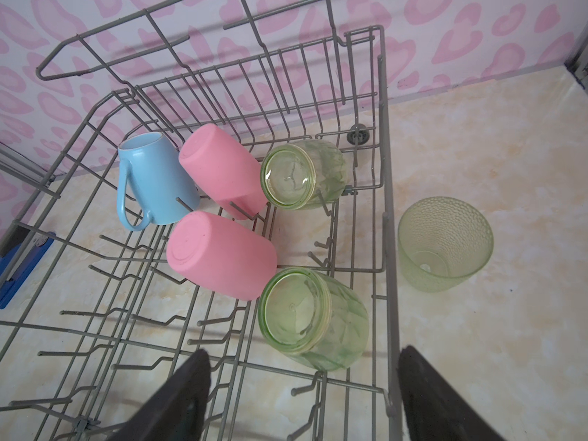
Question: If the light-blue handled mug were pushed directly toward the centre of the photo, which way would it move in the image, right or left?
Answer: right

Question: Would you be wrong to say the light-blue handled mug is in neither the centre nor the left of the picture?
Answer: yes

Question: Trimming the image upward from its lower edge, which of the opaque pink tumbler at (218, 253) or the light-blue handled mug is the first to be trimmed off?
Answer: the opaque pink tumbler

